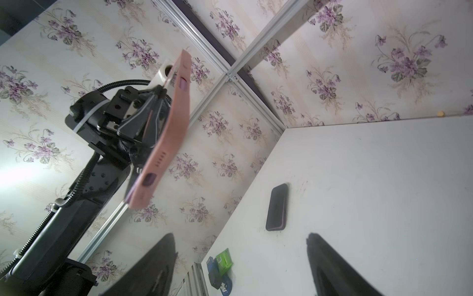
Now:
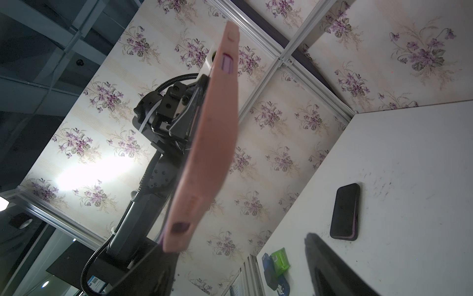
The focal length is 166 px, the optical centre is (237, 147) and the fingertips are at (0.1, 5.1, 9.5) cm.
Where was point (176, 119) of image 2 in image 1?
[127, 119]
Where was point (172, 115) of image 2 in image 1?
[121, 115]
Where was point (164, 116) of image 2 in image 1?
[112, 116]
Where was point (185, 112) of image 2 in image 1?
[138, 114]
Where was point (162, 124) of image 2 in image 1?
[109, 124]
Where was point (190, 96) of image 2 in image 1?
[143, 101]
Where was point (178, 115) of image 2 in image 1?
[129, 117]
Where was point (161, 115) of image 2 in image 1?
[109, 115]
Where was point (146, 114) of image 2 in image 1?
[86, 113]
